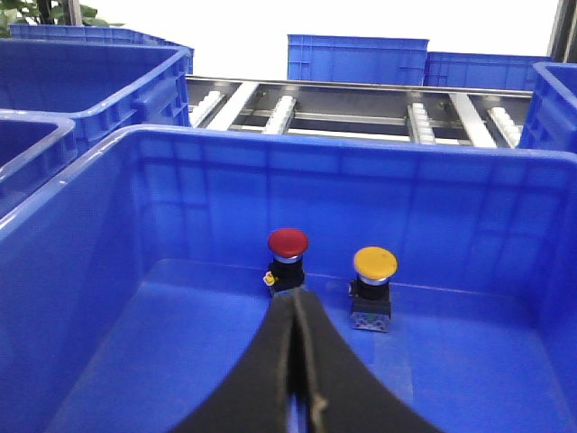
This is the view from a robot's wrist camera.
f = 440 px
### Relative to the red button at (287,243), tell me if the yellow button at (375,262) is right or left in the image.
right

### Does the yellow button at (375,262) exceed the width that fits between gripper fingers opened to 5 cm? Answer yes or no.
No

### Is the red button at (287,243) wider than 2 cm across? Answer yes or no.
Yes

